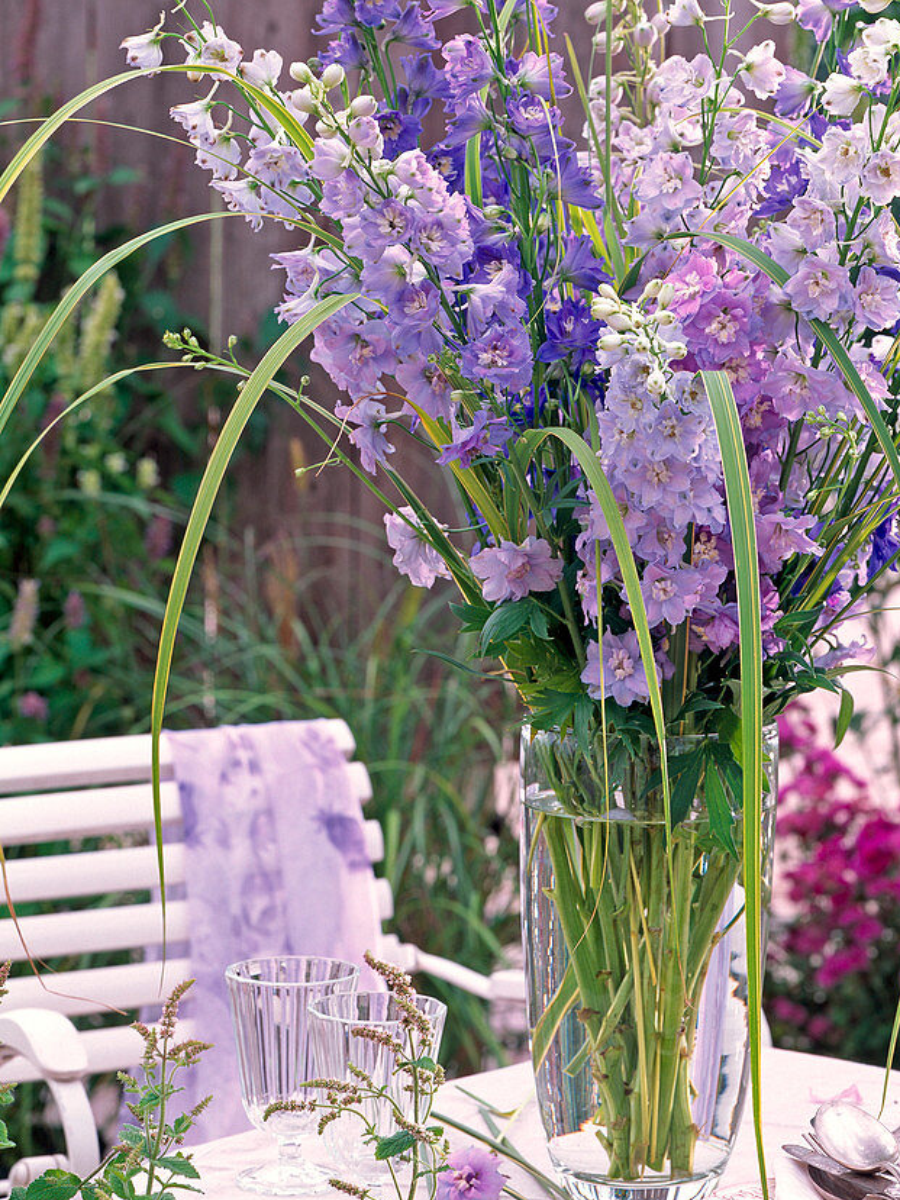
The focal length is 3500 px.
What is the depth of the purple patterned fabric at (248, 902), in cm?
282.4
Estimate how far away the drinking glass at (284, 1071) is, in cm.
209.6
